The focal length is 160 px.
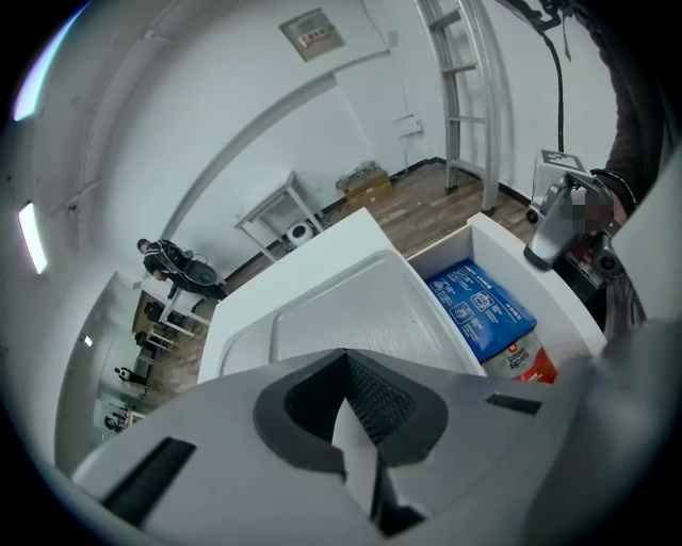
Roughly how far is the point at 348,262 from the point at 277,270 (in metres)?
0.21

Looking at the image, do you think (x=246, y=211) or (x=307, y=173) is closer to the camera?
(x=246, y=211)

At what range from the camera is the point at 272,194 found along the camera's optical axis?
54.60 inches

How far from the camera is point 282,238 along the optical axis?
7.594 feet

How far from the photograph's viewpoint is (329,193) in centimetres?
202.3

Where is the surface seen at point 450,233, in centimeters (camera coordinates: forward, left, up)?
(111.4, -83.0, 28.2)

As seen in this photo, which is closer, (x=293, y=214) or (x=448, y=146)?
(x=448, y=146)

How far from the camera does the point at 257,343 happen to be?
150 millimetres

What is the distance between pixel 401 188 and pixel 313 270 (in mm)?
1861

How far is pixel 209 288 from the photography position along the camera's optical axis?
1865 millimetres

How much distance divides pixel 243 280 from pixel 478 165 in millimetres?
3358

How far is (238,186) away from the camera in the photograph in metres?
1.71

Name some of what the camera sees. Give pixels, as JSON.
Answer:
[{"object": "grey compartment tray", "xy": [351, 299]}, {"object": "blue packet", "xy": [483, 303]}, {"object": "red-and-white packet", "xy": [521, 363]}]

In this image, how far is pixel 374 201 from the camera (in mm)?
1831

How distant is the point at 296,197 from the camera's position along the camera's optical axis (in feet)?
4.95

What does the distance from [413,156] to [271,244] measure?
7.818 feet

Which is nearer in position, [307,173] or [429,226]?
[429,226]

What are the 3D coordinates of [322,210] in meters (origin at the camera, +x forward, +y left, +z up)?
(2.173, 0.304, 0.819)
